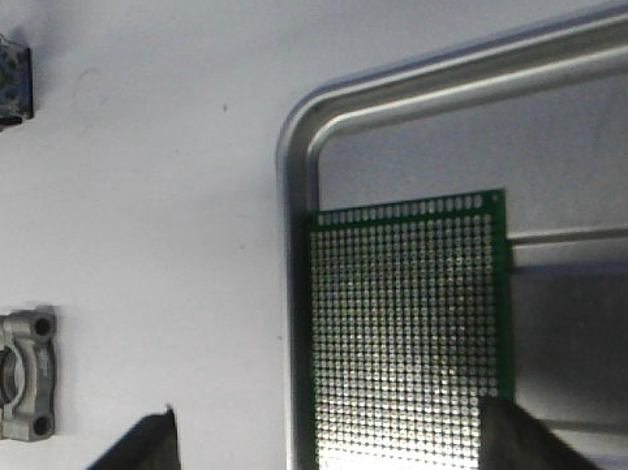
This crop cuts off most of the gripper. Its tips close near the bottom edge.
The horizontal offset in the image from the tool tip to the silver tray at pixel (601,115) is 61 millimetres right.
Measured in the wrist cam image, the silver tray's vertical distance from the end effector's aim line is 54 millimetres up.
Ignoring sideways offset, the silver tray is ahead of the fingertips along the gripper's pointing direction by 52 millimetres.
